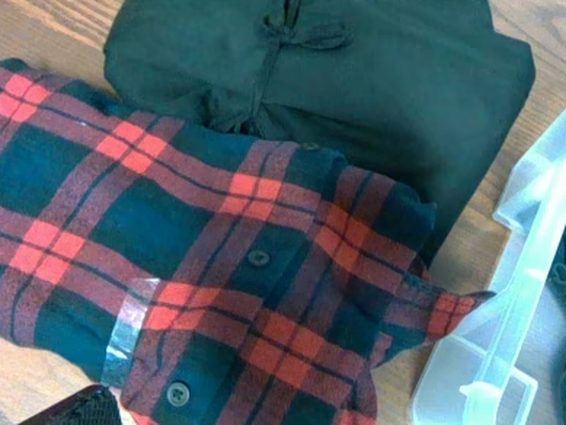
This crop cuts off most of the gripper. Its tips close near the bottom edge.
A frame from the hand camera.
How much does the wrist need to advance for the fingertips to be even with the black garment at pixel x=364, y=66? About 10.8 in.
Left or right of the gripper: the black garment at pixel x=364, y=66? Right.
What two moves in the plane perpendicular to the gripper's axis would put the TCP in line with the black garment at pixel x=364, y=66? 0.9 in to the right and 1.5 in up.
